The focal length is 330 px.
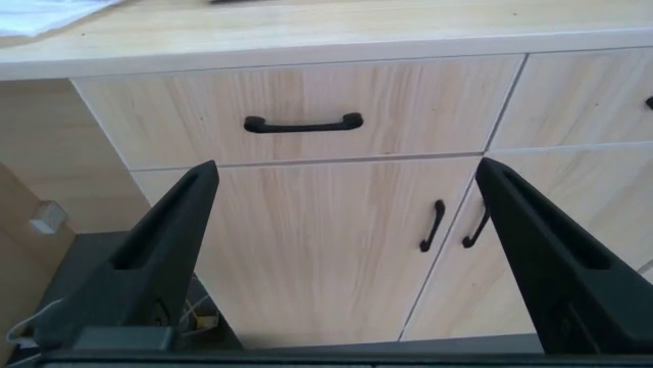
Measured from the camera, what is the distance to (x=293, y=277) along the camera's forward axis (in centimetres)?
66.9

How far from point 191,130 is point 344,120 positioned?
0.185 metres

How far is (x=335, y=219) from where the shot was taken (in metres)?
0.532

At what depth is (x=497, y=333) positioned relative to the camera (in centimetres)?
95.3

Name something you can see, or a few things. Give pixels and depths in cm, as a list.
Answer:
- black handle (304, 125): 40.9 cm

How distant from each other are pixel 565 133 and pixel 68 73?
566mm

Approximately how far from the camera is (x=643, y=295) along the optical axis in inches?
2.68

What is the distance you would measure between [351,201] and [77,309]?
446 millimetres

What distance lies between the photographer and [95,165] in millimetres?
1006

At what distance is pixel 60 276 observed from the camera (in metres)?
1.210

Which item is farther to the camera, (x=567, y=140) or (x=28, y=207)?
(x=28, y=207)

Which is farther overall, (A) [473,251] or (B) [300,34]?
(A) [473,251]

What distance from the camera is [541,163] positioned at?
45.3cm

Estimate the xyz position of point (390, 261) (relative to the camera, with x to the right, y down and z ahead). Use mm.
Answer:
(124, 150, 630)

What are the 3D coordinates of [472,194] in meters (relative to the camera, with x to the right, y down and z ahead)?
(0.219, 0.019, 0.491)

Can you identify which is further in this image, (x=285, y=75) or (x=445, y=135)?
(x=445, y=135)

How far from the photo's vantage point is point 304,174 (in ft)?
1.524

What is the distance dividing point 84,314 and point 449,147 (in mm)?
430
